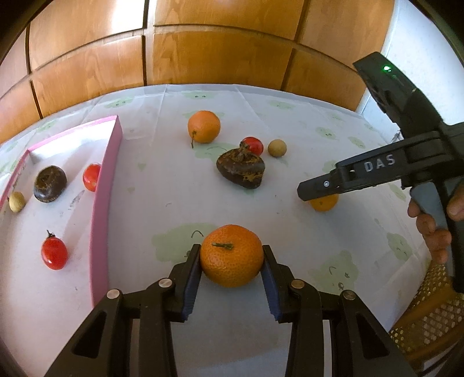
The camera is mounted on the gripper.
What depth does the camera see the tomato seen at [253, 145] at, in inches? 7.9 in.
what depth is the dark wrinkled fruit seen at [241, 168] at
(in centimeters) 16.5 cm.
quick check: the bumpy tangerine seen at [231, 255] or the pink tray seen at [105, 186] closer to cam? The bumpy tangerine.
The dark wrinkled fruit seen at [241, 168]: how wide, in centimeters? 4.8 cm.
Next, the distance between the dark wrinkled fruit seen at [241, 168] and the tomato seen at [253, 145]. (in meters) 0.054 m.
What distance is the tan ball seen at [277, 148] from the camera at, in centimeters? 21.7 cm.
